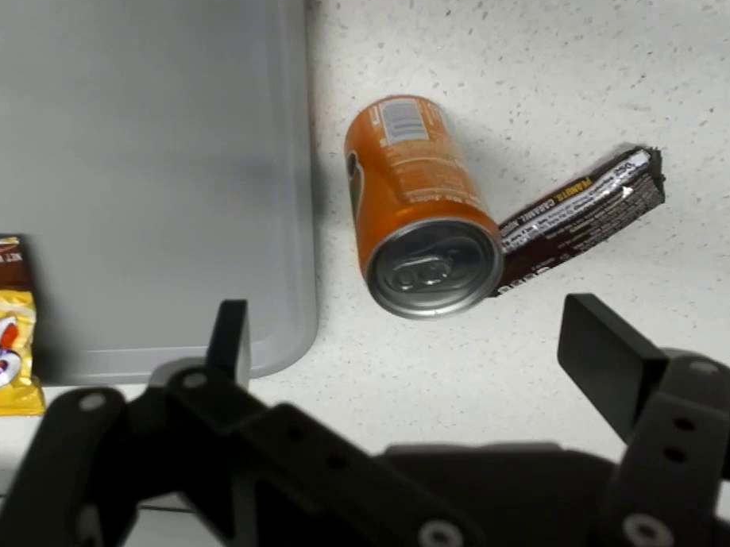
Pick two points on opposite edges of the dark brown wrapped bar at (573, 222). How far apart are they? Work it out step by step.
Physical size ≈ 3.7 cm
Endpoints: (554, 190), (589, 248)
Size in the image = √((589 - 554)² + (248 - 190)²) = 68 px
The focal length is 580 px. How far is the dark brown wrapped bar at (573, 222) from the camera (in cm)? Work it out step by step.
Distance = focal length × physical size / size in the image = 580 × 3.7 / 68 = 31.6 cm
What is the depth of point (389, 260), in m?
0.224
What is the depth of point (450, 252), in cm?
22.4
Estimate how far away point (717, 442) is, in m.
0.085
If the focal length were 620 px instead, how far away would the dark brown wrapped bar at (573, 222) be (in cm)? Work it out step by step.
Distance = focal length × physical size / size in the image = 620 × 3.7 / 68 = 33.7 cm
